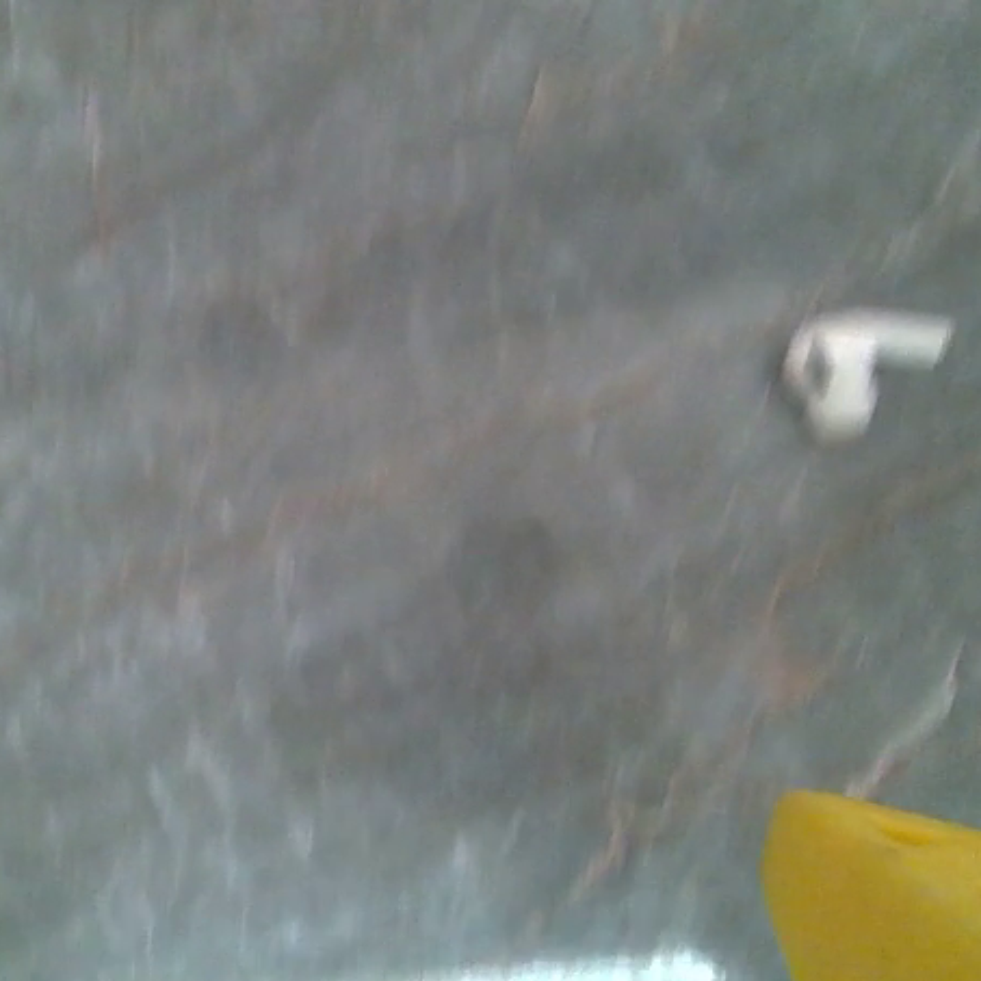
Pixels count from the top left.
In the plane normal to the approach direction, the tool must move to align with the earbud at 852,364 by 0.10 metres right and 0.02 metres up.
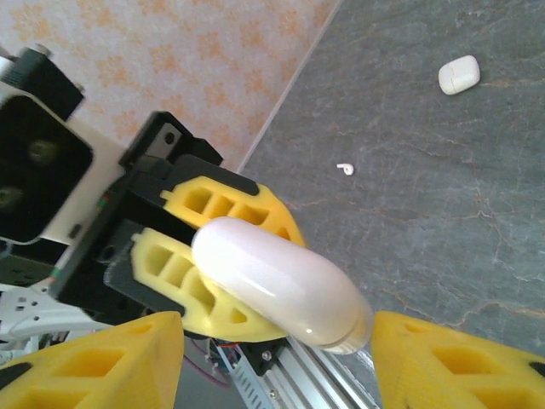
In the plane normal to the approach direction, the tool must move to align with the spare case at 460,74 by 0.23 metres right and 0.04 metres up.
